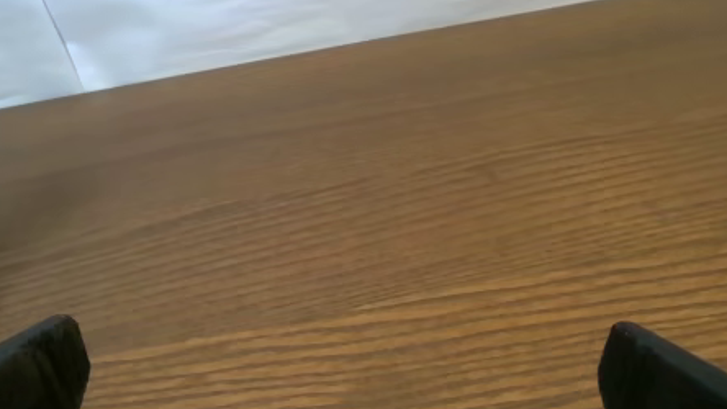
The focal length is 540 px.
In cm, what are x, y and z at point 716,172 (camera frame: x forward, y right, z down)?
(36.5, 23.5, -2.2)

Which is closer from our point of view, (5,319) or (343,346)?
(343,346)

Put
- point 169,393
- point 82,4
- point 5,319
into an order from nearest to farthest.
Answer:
1. point 169,393
2. point 5,319
3. point 82,4

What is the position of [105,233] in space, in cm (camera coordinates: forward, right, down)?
(38.8, -19.1, 2.1)

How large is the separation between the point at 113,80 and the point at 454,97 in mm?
384

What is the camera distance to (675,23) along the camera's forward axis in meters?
0.550

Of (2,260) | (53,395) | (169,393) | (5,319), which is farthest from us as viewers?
(2,260)

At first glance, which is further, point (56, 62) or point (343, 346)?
point (56, 62)

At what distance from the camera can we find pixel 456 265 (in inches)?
12.79

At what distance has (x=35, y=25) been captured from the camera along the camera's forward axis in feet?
1.778

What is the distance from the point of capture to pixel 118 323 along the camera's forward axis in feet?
1.043

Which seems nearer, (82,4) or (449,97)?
(449,97)

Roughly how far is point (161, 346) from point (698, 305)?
0.948 ft

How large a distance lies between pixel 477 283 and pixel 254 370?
0.132 meters

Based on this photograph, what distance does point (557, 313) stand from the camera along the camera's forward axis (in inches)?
11.45

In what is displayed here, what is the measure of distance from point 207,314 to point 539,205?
0.222m

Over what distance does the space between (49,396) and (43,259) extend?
1.104ft

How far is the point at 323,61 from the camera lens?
1.900 ft

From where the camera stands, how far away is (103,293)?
33.9 centimetres

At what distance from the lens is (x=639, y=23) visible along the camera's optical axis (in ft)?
1.839

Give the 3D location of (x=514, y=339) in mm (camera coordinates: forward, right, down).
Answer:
(281, 77, 69)

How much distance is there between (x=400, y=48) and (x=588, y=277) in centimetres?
35.7

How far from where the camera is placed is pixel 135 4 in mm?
546
